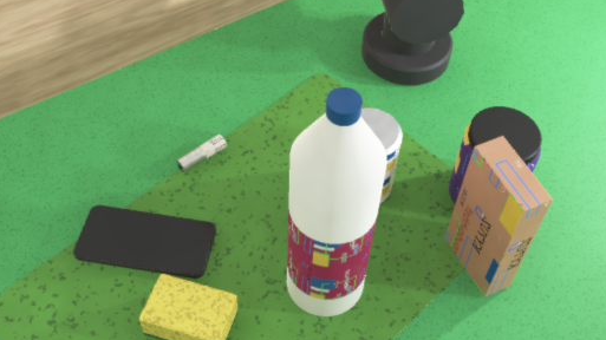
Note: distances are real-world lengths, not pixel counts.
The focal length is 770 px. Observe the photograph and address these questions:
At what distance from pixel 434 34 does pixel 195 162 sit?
13.94 inches

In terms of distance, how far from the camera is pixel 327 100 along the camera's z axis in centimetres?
63.1

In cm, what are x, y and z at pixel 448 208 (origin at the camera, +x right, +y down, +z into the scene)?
(18.0, 4.7, 94.6)

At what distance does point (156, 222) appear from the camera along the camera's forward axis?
2.996 feet

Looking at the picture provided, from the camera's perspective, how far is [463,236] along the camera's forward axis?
34.28 inches

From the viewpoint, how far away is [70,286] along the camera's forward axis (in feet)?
2.86

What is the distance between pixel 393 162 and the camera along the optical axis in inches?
34.91

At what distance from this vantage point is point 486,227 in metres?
0.81

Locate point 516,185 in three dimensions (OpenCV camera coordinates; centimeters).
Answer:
(21.0, 1.6, 74.8)

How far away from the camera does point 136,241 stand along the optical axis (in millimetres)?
897

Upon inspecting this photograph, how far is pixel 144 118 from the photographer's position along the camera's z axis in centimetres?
101.9

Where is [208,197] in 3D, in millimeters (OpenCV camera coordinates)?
(-115, 34, 946)

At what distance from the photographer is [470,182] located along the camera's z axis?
81.0cm
